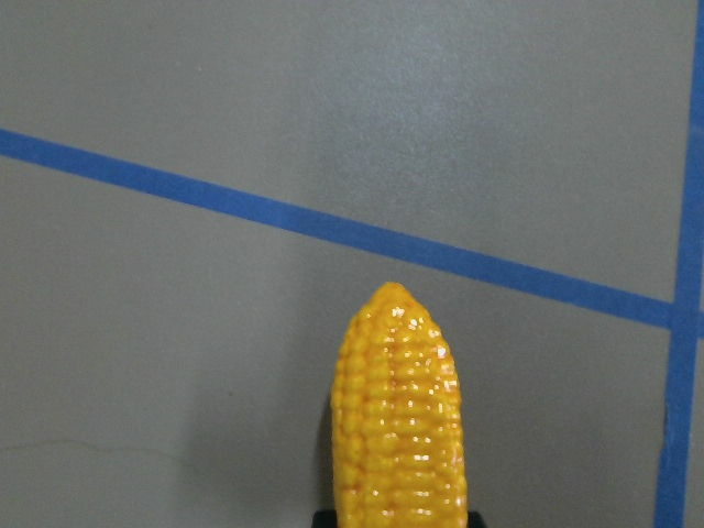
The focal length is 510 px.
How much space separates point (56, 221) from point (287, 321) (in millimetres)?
92

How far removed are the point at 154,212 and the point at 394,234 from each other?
89 mm

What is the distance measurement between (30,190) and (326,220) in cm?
10.9

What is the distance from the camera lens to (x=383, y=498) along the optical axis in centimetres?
12.6

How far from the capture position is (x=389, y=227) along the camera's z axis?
19.0cm

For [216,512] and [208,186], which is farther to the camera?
[208,186]

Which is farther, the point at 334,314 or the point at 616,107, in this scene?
the point at 616,107

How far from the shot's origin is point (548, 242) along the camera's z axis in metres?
0.191

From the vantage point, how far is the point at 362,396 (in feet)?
0.449

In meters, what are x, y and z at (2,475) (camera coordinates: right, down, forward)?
(-0.113, 0.069, 0.163)

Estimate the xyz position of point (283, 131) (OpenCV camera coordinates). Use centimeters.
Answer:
(-2.7, -5.1, 19.7)

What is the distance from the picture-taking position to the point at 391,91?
203 mm

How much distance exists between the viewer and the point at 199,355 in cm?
17.5

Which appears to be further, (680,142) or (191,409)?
(680,142)

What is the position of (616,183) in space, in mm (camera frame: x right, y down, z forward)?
(103, -31, 198)

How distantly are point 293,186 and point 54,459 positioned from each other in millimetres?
122

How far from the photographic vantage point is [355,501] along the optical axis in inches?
5.03

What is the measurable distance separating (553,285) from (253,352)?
0.111 meters

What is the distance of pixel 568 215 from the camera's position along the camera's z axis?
0.637ft

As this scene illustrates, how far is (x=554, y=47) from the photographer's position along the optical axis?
0.212m

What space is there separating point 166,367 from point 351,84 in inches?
5.05
